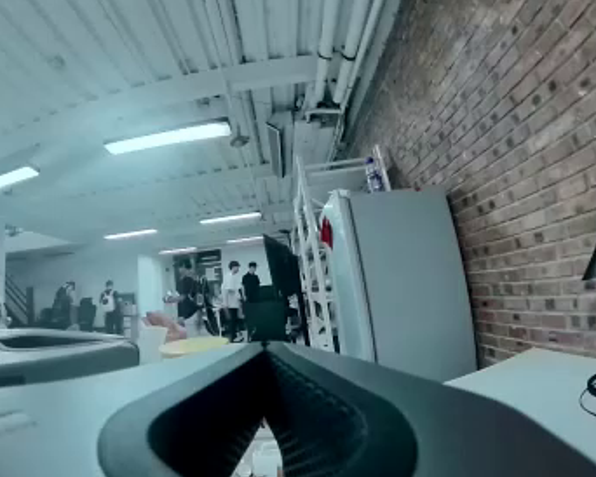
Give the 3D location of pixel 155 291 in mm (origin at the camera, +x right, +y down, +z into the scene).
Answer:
(-1977, 780, 3354)

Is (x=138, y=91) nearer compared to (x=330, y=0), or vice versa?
(x=330, y=0)

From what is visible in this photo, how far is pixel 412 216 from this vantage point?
112.3 cm

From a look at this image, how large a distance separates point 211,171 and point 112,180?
140.1cm

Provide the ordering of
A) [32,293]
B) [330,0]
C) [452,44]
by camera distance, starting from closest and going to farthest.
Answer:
[452,44] < [330,0] < [32,293]

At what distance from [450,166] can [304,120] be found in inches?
57.49

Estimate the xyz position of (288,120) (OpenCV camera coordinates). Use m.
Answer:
(-0.076, -1.122, 2.360)

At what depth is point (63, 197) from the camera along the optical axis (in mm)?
3005

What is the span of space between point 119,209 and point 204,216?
1.311 m

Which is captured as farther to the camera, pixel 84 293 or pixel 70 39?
pixel 84 293

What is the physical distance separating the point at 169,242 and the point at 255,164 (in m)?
1.689

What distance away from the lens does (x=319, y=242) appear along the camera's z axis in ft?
5.339

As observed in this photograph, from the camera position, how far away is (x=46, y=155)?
2124 mm

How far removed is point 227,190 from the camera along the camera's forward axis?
11.547 ft

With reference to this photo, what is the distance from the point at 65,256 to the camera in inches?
130.04

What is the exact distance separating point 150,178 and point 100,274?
1.705m

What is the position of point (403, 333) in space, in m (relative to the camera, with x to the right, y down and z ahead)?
(0.437, 0.392, 1.042)

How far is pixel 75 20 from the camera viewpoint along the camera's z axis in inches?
38.86

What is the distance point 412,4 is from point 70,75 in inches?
95.08

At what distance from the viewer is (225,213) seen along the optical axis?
361.1 cm

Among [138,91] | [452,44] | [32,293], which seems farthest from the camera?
[32,293]

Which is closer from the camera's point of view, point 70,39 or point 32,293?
point 70,39

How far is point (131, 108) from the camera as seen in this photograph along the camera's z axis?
1743 millimetres
